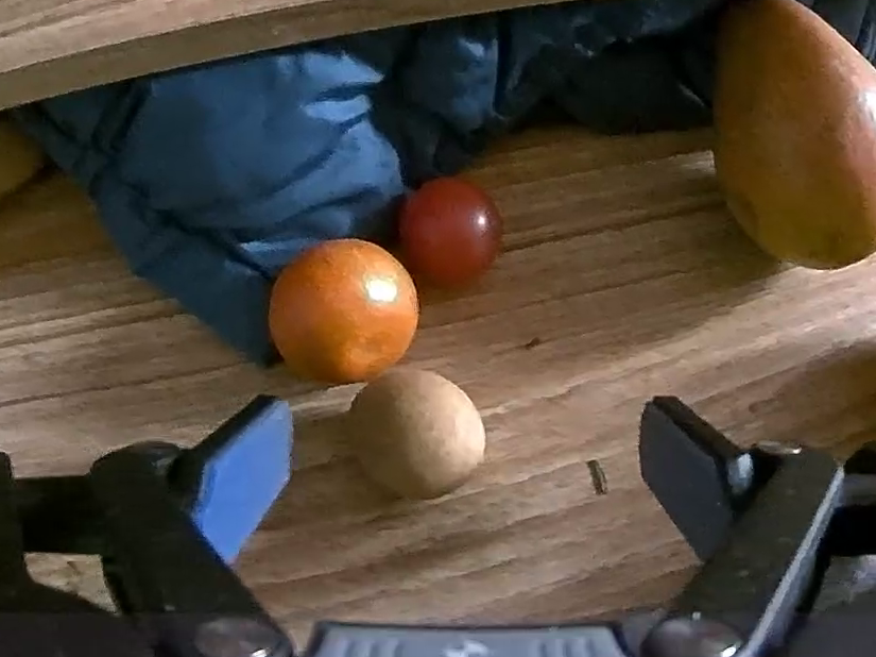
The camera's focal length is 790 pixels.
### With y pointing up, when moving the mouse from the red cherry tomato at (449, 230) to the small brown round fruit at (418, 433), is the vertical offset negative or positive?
negative

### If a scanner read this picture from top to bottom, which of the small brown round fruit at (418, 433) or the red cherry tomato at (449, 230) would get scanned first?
the red cherry tomato

